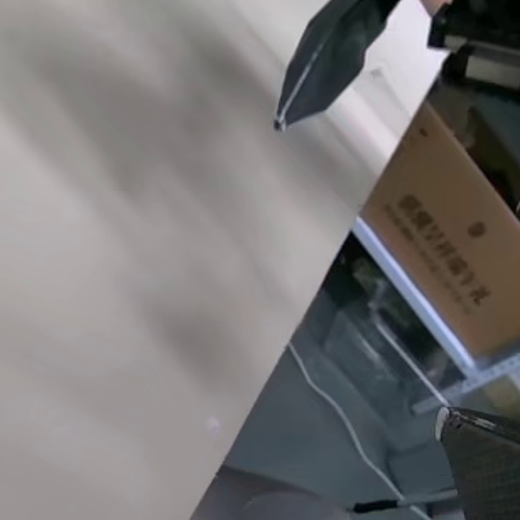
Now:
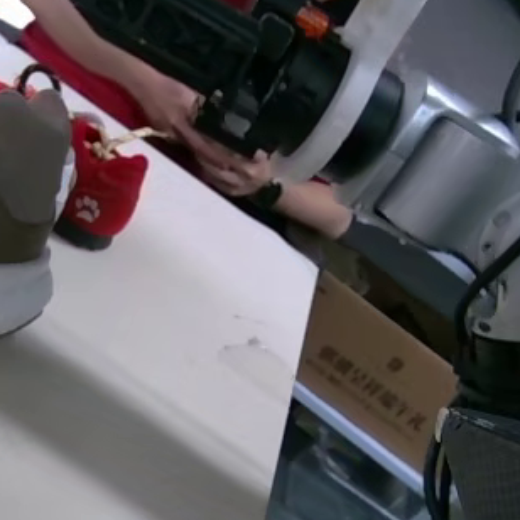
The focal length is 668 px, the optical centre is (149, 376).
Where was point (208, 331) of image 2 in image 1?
hidden
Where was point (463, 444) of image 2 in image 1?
on the gripper
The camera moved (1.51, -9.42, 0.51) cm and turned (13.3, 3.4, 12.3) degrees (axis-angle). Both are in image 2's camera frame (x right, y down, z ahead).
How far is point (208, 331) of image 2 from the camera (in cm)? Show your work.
Same point in image 1: hidden, so can't triangulate
Depth ~ 43.5 cm
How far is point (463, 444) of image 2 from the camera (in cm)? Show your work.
Same point in image 1: it moves with the camera, so can't triangulate
Depth ~ 9.5 cm
